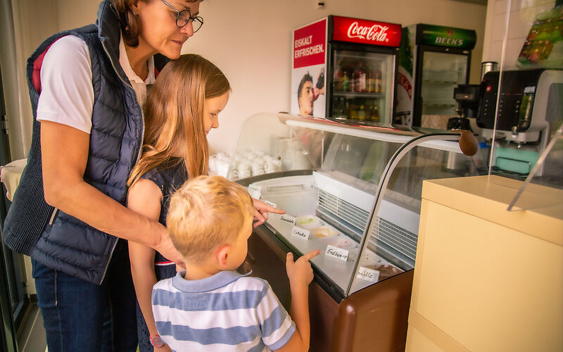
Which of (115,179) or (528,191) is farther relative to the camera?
(115,179)

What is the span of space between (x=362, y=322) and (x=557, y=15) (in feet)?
5.46

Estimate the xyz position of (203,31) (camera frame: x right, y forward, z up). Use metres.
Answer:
(-0.89, 3.88, 1.65)

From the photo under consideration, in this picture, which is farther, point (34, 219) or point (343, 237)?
point (343, 237)

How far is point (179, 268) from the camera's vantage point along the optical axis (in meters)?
1.14

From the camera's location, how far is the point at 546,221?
2.37 ft

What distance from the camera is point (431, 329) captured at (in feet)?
3.46

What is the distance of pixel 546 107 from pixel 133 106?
2161 mm

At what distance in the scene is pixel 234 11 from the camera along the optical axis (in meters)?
4.02

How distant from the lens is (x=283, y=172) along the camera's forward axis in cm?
216

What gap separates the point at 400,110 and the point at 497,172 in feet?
13.8

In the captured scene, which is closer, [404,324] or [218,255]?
[218,255]

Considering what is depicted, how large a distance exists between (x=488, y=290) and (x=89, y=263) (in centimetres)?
118

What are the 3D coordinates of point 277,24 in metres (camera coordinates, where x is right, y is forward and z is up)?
(-0.05, 4.29, 1.91)

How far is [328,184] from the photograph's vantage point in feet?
6.22

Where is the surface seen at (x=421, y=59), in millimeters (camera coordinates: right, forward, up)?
(1905, 4637, 1588)

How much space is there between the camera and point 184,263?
1122 mm

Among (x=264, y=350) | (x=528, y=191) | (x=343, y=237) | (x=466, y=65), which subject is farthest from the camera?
(x=466, y=65)

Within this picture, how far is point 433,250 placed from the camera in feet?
3.34

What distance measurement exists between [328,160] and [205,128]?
1.03 metres

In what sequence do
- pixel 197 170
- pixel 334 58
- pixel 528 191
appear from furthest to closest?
1. pixel 334 58
2. pixel 197 170
3. pixel 528 191

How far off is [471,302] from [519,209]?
0.98 feet

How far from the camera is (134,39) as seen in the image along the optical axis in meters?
1.17
